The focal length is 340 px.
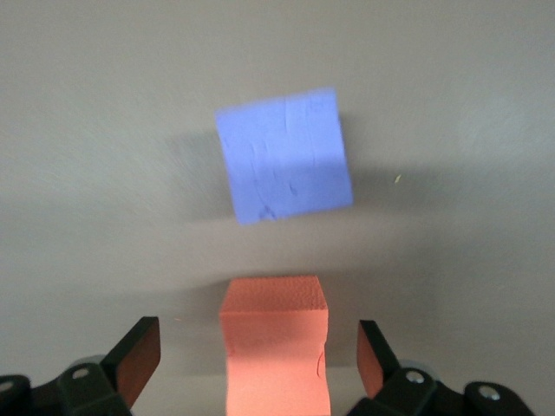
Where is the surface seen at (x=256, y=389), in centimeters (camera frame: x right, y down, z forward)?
(-1.3, 9.7, 18.2)

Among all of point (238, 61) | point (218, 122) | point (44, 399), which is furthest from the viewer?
point (238, 61)

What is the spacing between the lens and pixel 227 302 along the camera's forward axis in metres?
0.189

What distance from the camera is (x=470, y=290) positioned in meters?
0.236

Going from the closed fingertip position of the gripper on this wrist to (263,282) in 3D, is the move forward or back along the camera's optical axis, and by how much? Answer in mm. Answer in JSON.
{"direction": "forward", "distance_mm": 59}

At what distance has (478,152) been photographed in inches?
8.84

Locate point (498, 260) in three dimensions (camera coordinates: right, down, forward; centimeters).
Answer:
(15.3, 3.4, 23.4)

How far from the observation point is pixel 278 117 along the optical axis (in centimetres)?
16.1

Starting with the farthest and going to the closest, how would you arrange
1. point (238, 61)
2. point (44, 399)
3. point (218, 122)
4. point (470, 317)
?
point (470, 317) > point (238, 61) > point (218, 122) > point (44, 399)

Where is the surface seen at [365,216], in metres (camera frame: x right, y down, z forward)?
(0.058, 0.003, 0.229)

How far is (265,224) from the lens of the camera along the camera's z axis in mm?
228

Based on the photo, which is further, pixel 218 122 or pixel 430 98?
pixel 430 98

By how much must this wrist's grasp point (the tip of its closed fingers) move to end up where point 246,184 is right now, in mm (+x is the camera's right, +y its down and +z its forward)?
(-6, -76, 1)

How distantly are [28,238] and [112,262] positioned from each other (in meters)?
0.059

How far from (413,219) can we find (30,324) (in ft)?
0.905

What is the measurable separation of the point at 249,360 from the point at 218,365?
0.238ft

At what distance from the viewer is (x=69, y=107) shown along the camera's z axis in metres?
0.217

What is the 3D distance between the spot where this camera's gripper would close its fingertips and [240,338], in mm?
18

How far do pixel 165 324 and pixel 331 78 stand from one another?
20.2 cm

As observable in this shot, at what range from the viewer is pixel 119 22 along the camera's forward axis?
0.692 feet

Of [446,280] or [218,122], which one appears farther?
[446,280]

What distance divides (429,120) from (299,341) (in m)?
0.163

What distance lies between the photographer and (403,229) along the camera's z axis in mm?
230

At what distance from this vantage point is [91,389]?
3.74 inches

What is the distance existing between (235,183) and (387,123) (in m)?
0.117

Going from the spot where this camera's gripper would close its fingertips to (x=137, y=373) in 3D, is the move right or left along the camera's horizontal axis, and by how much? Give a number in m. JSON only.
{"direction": "left", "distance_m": 0.044}
